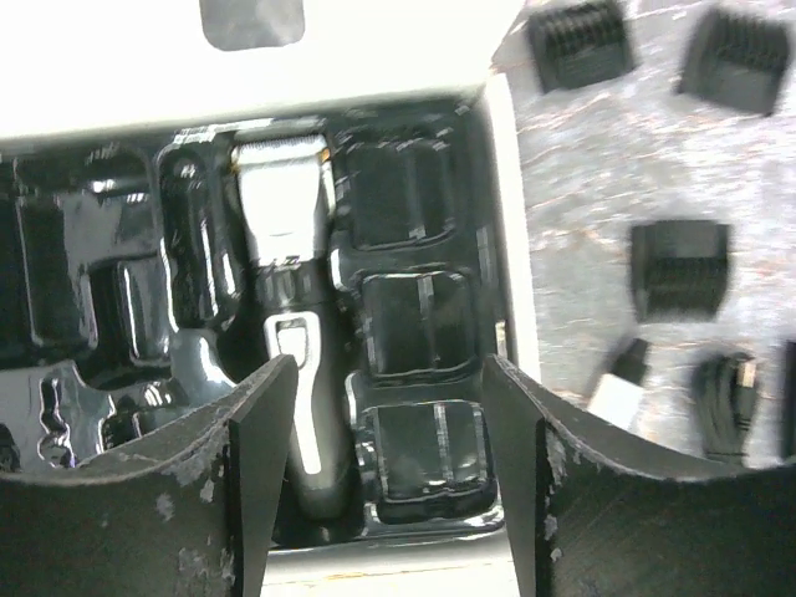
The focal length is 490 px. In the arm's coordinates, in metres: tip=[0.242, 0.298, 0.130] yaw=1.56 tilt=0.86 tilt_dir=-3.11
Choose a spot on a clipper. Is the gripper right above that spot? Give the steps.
Clipper: at (286, 183)
Where the gripper would land: (399, 345)
Offset right in the image: about -0.051 m
Offset up in the image: about 0.073 m
Image right, in the arm's axes = (cos(yaw), sin(yaw)) = (cos(1.56), sin(1.56)) = (0.011, 1.000)
Image up, in the arm's axes = (-sin(yaw), cos(yaw)) = (-1.000, 0.011)
Move = offset right * image right + offset up * image up = -0.051 * (0.011, 1.000) + 0.073 * (-1.000, 0.011) = (-0.074, -0.050) m
Goal = tip + move = (0.242, 0.298) + (-0.074, -0.050) = (0.168, 0.248) m
Length of the move = sqrt((-0.074)^2 + (-0.050)^2) = 0.089 m
Lined up (within 0.02 m)? 0.089 >= 0.02, so no
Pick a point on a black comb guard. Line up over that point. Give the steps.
Black comb guard: at (578, 42)
Where the gripper would land: (399, 345)
Offset right in the image: about 0.092 m
Offset up in the image: about 0.151 m
Image right, in the arm's axes = (cos(yaw), sin(yaw)) = (cos(1.56), sin(1.56)) = (0.011, 1.000)
Image up, in the arm's axes = (-sin(yaw), cos(yaw)) = (-1.000, 0.011)
Move = offset right * image right + offset up * image up = 0.092 * (0.011, 1.000) + 0.151 * (-1.000, 0.011) = (-0.150, 0.094) m
Goal = tip + move = (0.242, 0.298) + (-0.150, 0.094) = (0.092, 0.392) m
Length of the move = sqrt((-0.150)^2 + 0.094^2) = 0.177 m
Lined up before the move (within 0.02 m)? 0.177 >= 0.02, so no
